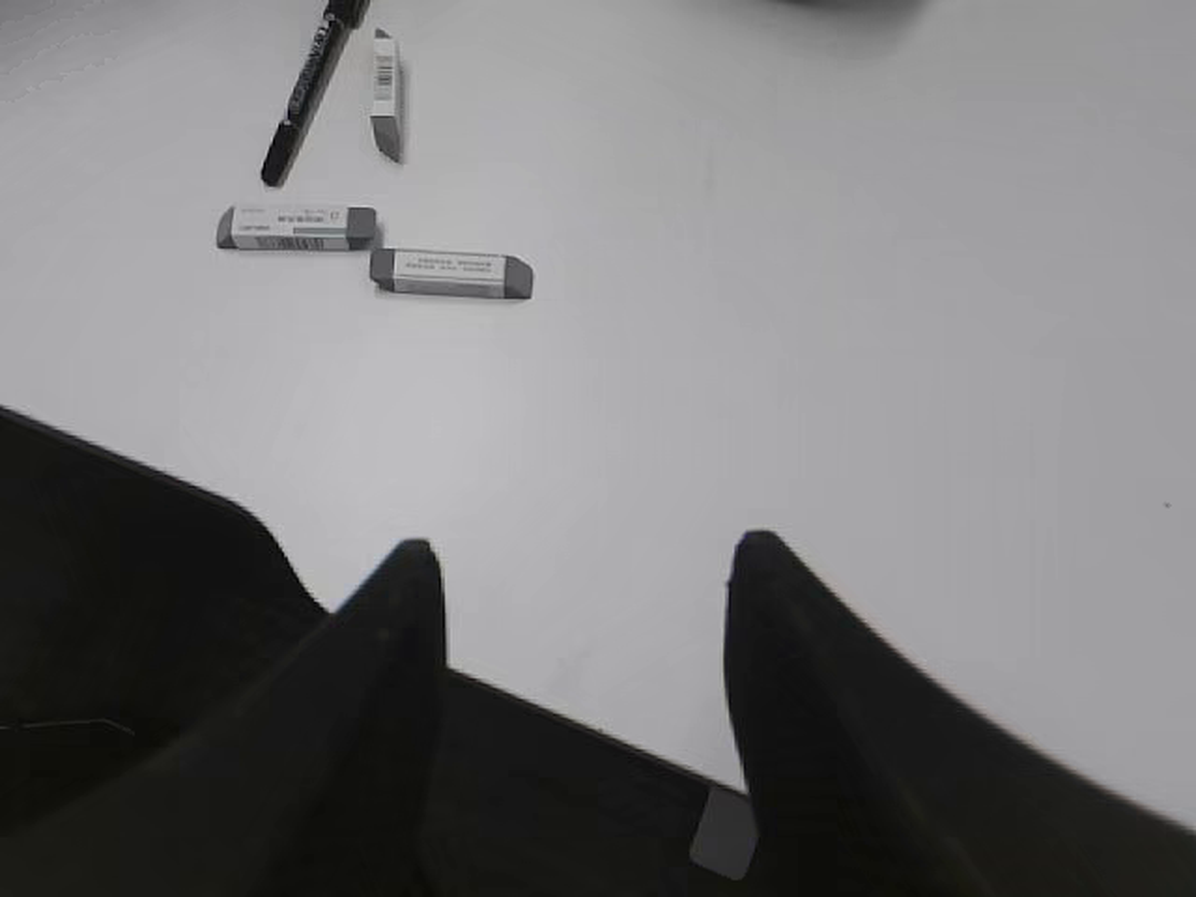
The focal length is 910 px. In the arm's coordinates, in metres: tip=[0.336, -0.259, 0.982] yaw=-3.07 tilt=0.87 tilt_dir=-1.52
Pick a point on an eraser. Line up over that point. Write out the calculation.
Eraser: pixel (425, 271)
Going straight down, the gripper lands at: (558, 822)
Offset right in the picture: about -0.056 m
Offset up in the picture: about 0.180 m
Picture right, in the arm's axes = (cos(yaw), sin(yaw)) = (cos(-3.07), sin(-3.07)) = (-0.997, -0.072)
Picture up, in the arm's axes = (-sin(yaw), cos(yaw)) = (0.072, -0.997)
Move = offset right * picture right + offset up * picture up = -0.056 * (-0.997, -0.072) + 0.180 * (0.072, -0.997) = (0.069, -0.175) m
Target = tip + move = (0.336, -0.259) + (0.069, -0.175) = (0.405, -0.434) m
Distance to move = sqrt(0.069^2 + (-0.175)^2) = 0.188 m
Lined up already (within 0.02 m)? 0.188 >= 0.02, so no
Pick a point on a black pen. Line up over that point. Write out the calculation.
Black pen: pixel (301, 113)
Going straight down, the gripper lands at: (558, 822)
Offset right in the picture: about -0.115 m
Offset up in the picture: about 0.262 m
Picture right, in the arm's axes = (cos(yaw), sin(yaw)) = (cos(-3.07), sin(-3.07)) = (-0.997, -0.072)
Picture up, in the arm's axes = (-sin(yaw), cos(yaw)) = (0.072, -0.997)
Move = offset right * picture right + offset up * picture up = -0.115 * (-0.997, -0.072) + 0.262 * (0.072, -0.997) = (0.134, -0.253) m
Target = tip + move = (0.336, -0.259) + (0.134, -0.253) = (0.470, -0.512) m
Distance to move = sqrt(0.134^2 + (-0.253)^2) = 0.286 m
Lined up already (within 0.02 m)? 0.286 >= 0.02, so no
